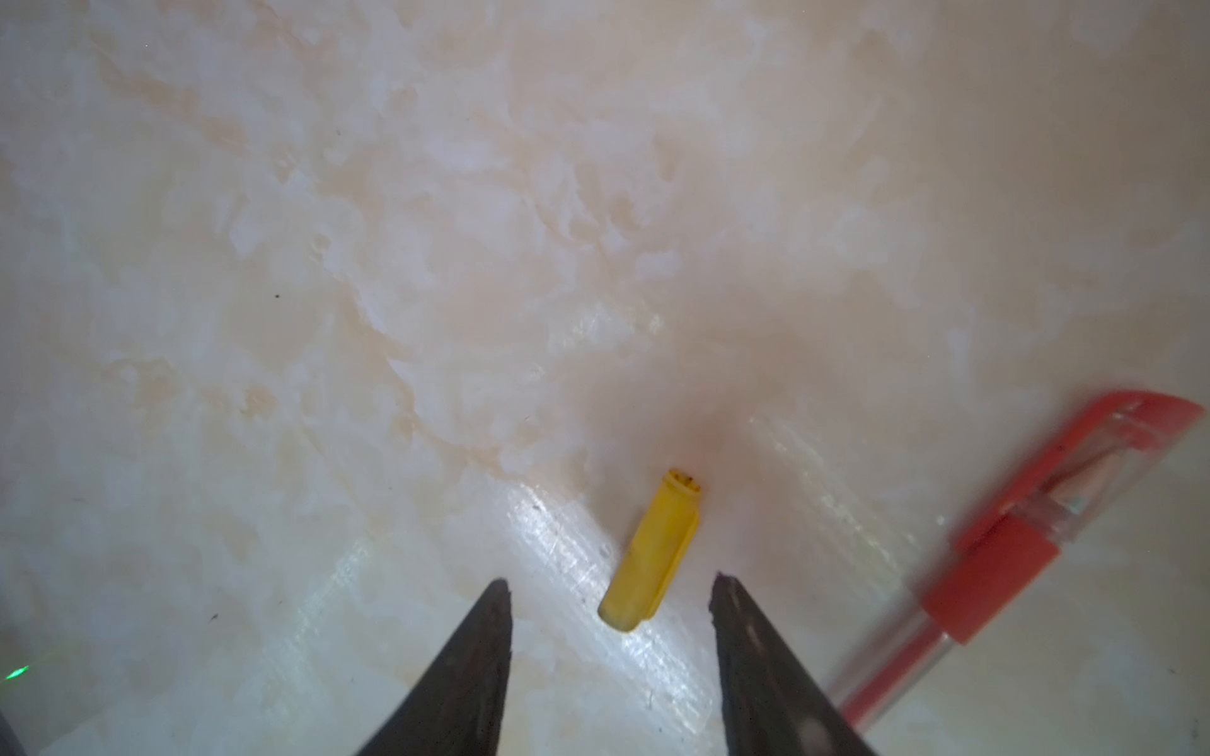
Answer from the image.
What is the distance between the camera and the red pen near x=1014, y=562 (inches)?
Around 4 inches.
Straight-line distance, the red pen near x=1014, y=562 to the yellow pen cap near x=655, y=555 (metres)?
Around 0.08 metres.
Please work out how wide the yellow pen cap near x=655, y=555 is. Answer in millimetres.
Around 15 millimetres.
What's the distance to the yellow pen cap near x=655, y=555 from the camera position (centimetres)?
Around 12 centimetres.
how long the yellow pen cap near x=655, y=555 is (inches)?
Around 2 inches.
